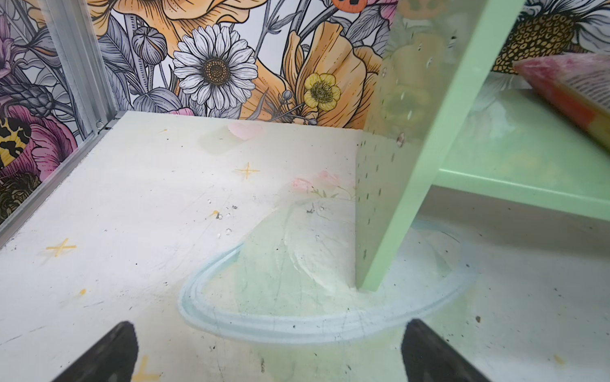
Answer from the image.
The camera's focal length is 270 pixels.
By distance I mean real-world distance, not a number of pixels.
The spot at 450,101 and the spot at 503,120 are 4.4 inches apart.
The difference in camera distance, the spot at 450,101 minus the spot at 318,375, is -2.2 inches.
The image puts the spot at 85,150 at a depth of 13.0 inches.
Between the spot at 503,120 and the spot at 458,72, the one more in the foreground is the spot at 458,72.
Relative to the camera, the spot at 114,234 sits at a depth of 9.3 inches.
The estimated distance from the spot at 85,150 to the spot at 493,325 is 18.6 inches.
